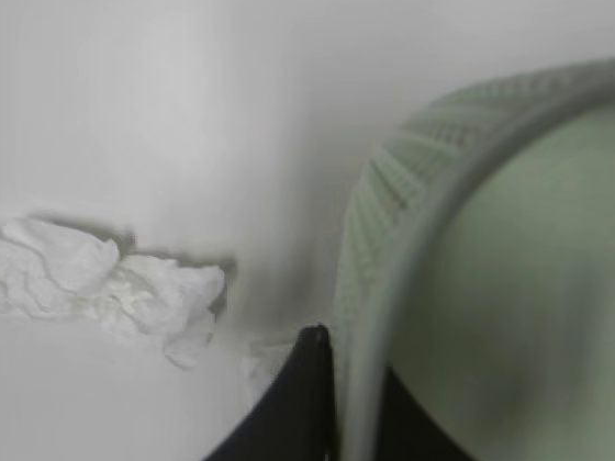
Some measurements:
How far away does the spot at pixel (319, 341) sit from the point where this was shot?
about 0.11 m
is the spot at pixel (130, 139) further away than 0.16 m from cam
yep
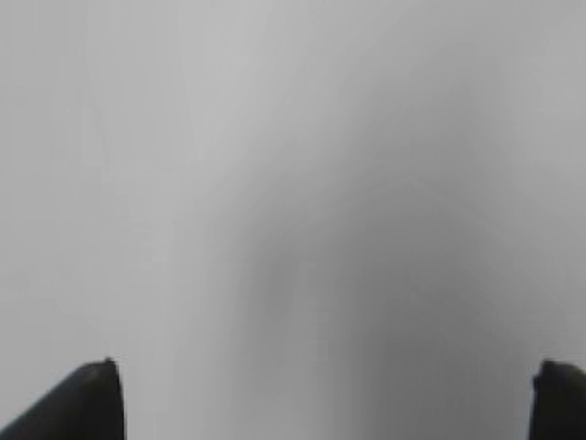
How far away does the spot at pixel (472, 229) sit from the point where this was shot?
about 0.29 m
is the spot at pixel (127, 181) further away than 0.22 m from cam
yep
